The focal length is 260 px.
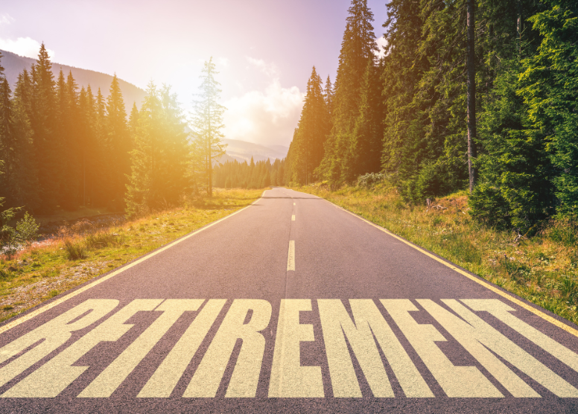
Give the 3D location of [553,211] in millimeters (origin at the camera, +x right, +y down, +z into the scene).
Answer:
(8554, 132, 8508)

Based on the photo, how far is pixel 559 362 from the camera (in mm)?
2838

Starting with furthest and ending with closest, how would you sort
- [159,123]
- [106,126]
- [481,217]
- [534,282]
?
1. [106,126]
2. [159,123]
3. [481,217]
4. [534,282]

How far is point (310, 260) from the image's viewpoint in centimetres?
663

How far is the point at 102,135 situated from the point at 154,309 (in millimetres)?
47198

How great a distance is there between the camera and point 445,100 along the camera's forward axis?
15977 mm

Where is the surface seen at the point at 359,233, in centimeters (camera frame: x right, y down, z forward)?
(269, 101, 1005)

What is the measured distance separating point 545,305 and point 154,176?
2262 cm

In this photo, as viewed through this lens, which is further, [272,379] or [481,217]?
[481,217]

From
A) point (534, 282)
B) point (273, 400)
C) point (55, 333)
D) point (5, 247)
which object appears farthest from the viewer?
point (5, 247)

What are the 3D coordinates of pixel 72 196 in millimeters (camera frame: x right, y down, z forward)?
(-29782, -1384, 36250)

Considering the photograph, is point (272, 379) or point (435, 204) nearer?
point (272, 379)

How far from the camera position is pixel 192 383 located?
251 centimetres

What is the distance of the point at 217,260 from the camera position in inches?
256

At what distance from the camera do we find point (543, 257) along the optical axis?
7.04 m

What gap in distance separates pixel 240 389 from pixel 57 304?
12.1 feet

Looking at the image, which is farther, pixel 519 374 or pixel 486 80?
pixel 486 80

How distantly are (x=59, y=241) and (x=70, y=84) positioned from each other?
44804 millimetres

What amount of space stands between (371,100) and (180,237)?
30034 millimetres

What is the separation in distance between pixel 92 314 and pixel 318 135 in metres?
56.7

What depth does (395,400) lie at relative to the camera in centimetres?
232

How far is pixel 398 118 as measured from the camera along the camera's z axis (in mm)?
22375

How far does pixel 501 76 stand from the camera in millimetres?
9758
